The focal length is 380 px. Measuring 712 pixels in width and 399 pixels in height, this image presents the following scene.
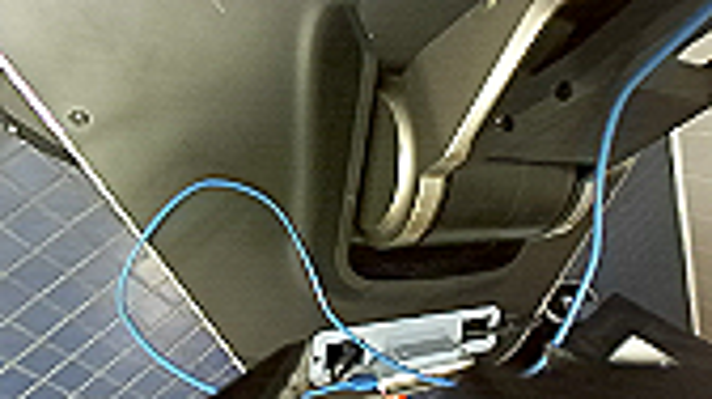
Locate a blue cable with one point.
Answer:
(146, 235)

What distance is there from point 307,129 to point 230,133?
0.055m

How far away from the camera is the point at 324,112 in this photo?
27.7 centimetres

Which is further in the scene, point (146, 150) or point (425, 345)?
point (425, 345)

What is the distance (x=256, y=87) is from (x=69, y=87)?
0.110 metres

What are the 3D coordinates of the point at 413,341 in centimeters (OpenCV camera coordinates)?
(6.1, 12.9, 37.2)

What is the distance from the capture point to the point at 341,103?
0.884 feet

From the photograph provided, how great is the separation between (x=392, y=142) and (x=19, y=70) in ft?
0.715

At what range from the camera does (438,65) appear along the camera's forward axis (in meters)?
0.224

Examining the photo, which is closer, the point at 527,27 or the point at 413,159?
the point at 527,27

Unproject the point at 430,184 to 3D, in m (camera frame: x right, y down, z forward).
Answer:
(0.049, -0.016, 0.236)

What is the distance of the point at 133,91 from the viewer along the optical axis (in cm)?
23.7

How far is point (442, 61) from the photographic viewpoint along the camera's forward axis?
22.1 centimetres

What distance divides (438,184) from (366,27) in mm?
164

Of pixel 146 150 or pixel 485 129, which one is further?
pixel 146 150

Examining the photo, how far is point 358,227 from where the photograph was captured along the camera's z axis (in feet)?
0.958

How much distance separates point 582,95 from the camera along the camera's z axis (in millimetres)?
182

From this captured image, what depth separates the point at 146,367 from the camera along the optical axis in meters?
0.635
